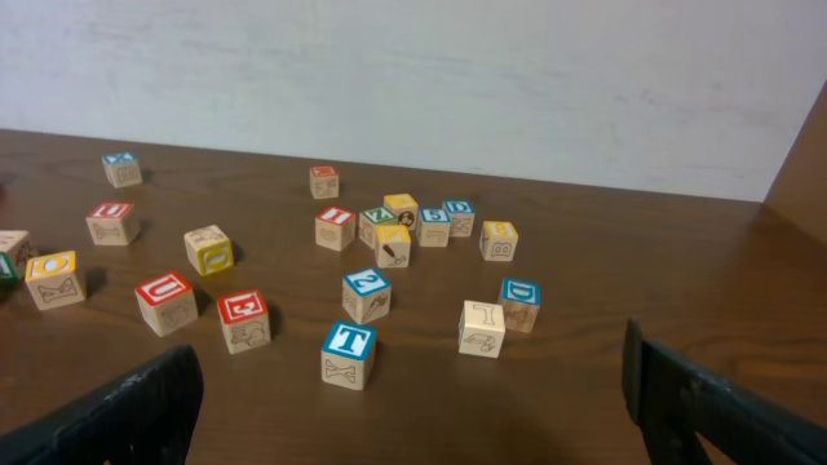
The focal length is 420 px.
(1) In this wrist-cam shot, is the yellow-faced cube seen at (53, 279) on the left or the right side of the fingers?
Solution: left
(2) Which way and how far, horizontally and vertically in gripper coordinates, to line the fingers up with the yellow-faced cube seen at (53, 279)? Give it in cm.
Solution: left: 26.5 cm, then down: 9.0 cm
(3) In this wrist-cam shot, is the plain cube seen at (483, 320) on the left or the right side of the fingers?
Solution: right
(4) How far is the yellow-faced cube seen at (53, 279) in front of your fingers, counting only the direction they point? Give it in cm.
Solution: 19.1 cm
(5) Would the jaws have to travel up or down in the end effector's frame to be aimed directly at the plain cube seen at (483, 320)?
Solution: down
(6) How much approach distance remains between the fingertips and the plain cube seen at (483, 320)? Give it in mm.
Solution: 185 mm
